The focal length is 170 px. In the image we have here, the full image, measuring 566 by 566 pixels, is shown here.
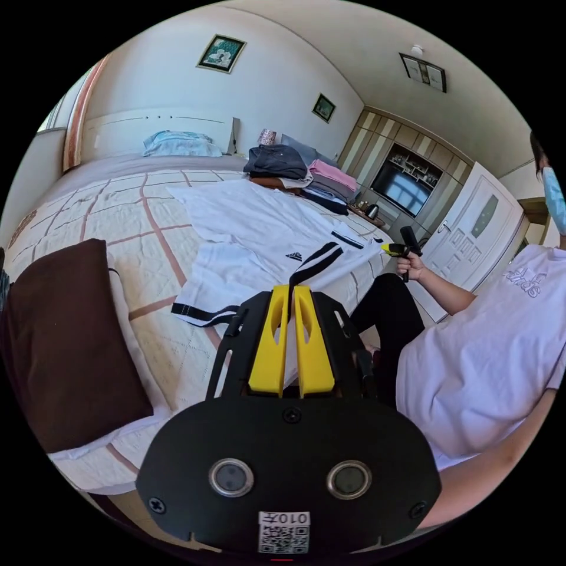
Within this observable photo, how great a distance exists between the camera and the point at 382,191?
3.215m

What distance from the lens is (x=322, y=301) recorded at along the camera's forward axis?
0.342 ft

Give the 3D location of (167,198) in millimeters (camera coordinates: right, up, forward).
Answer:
(-369, 283, 391)

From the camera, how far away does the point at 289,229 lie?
18.50 inches

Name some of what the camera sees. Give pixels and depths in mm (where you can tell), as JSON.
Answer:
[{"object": "brown cushion", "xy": [65, 342]}, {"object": "white striped tee", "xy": [277, 236], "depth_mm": 417}, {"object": "quilted bedspread", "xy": [118, 218]}]

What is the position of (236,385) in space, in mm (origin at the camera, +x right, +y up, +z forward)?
(-21, -40, 60)

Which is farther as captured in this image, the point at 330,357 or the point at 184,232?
the point at 184,232

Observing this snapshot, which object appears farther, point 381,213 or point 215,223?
point 381,213

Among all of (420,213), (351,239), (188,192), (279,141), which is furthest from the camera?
(420,213)

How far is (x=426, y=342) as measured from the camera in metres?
0.309

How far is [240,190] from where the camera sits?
599 mm

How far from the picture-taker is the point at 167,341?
16.3cm

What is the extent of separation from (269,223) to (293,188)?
0.534 metres

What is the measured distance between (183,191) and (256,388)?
2.135 ft

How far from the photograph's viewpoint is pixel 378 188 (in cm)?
324.0

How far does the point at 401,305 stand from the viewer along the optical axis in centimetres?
54.6

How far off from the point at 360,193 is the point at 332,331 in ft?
14.873

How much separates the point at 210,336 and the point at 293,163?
980 mm
